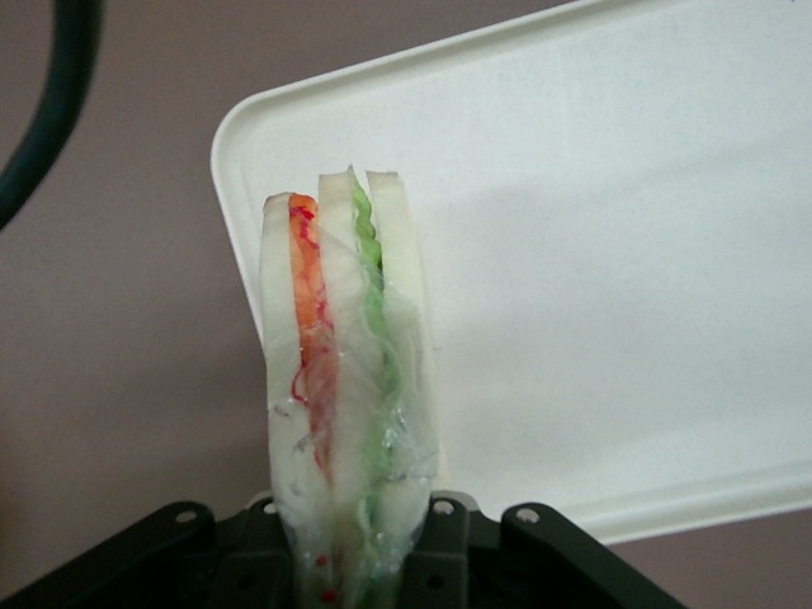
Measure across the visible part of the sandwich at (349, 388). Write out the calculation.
True size ≈ 4.1 cm
Endpoints: (268, 394), (427, 384)
Size in the image = √((427 - 268)² + (394 - 384)²) = 159 px
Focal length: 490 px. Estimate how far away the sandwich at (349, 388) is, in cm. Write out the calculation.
Depth = focal length × true size / size in the image = 490 × 4.1 / 159 = 12.6 cm
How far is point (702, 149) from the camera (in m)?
0.238
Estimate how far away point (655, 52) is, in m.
0.233
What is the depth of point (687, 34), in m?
0.231
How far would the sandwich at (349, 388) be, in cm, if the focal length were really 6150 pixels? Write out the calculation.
Depth = focal length × true size / size in the image = 6150 × 4.1 / 159 = 158.6 cm
